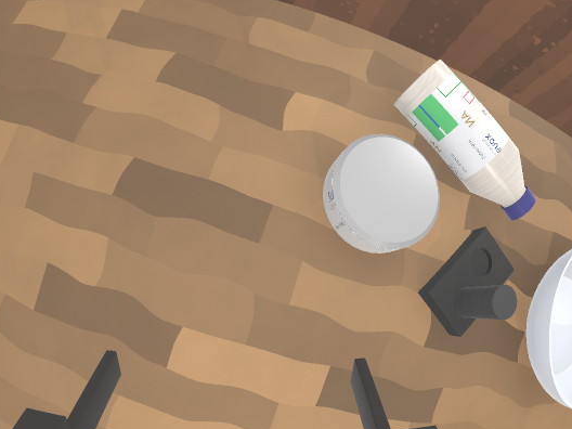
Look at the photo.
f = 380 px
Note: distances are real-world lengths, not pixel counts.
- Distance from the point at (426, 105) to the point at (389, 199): 0.08m
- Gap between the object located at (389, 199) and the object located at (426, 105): 0.02m
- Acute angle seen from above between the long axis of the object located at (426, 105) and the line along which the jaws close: 47 degrees
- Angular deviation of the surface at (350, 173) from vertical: 90 degrees
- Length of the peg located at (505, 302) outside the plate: 0.05m
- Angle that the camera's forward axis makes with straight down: 15 degrees
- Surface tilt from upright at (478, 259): 89 degrees
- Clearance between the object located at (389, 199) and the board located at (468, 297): 0.04m
